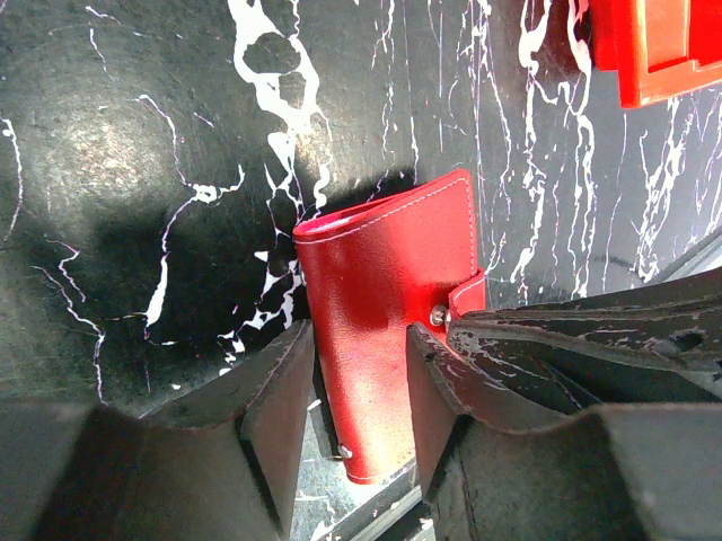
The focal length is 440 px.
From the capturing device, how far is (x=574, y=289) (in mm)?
276

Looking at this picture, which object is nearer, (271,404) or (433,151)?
(271,404)

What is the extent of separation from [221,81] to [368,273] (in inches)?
2.74

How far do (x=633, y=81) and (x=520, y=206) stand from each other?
0.237 ft

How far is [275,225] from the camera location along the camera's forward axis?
13.7 centimetres

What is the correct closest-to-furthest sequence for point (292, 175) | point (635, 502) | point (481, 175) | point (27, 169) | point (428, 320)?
point (635, 502) < point (27, 169) < point (292, 175) < point (428, 320) < point (481, 175)

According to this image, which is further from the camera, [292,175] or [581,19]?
[581,19]

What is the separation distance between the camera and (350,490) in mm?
189

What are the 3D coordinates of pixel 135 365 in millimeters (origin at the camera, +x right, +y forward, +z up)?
(-62, 120, -25)

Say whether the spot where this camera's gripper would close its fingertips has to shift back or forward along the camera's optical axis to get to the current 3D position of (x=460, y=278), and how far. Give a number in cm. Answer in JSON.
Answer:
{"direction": "forward", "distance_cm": 2.4}

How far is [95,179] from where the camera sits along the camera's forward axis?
0.341 ft

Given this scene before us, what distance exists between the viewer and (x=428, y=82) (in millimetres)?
162

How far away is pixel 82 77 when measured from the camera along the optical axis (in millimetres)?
98

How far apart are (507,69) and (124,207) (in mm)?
161

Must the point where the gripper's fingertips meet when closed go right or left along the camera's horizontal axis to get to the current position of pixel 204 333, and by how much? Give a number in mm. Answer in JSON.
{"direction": "left", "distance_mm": 45}

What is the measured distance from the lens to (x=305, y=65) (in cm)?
13.0

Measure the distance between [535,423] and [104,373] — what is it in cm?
10.6

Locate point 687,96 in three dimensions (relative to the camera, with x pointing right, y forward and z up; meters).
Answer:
(0.237, 0.318, 0.130)

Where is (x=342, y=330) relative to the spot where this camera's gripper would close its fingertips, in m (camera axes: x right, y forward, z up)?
(-0.005, -0.005, 0.001)

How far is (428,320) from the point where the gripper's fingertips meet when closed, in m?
0.032

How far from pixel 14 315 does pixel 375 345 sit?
0.101m

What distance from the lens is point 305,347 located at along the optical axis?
12.9cm

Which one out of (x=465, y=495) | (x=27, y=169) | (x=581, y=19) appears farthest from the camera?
(x=581, y=19)

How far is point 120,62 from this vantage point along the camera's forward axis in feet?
0.334

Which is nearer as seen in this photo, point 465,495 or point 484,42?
point 465,495

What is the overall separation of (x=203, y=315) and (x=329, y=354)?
0.141 ft

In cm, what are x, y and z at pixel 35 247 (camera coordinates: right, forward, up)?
(-7.5, 10.0, 0.6)
